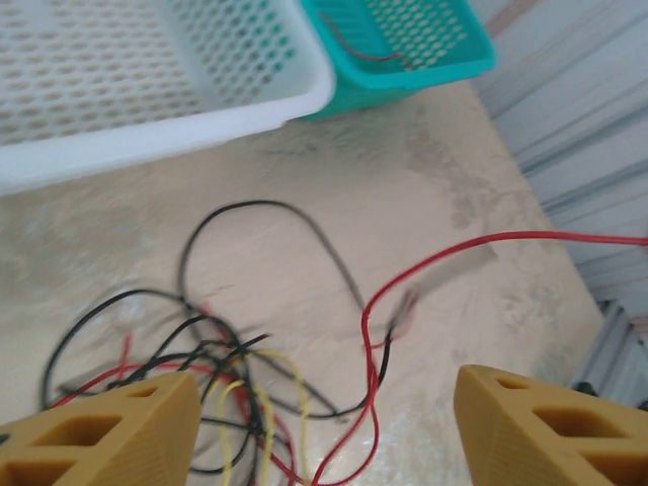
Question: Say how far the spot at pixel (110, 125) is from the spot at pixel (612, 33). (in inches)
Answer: 25 inches

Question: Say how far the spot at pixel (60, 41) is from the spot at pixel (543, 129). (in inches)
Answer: 25 inches

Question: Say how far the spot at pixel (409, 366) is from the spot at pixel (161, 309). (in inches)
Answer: 9 inches

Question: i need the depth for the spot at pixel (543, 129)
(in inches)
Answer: 24 inches

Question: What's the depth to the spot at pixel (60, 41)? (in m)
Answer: 0.28 meters

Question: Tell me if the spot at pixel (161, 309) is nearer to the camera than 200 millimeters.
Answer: no

